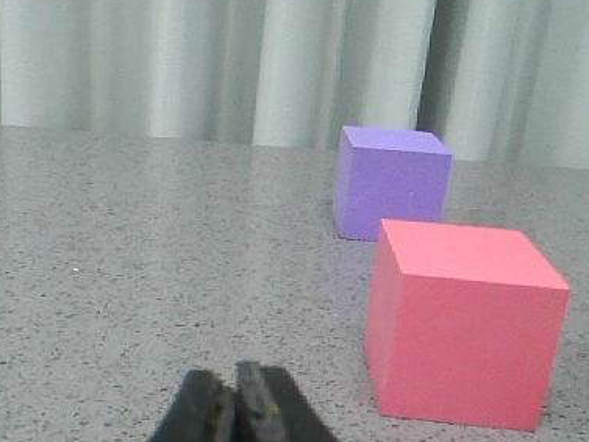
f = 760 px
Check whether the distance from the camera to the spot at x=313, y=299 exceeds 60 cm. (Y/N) N
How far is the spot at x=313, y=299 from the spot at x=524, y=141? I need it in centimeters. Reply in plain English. Going straight from the spot at x=313, y=299 to the spot at x=524, y=141 covers 44.1 cm.
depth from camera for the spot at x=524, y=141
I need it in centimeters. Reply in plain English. The spot at x=524, y=141 appears at a camera distance of 76.2 cm.
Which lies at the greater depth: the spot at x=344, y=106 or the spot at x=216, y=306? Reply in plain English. Of the spot at x=344, y=106 and the spot at x=216, y=306, the one with the larger depth is the spot at x=344, y=106.
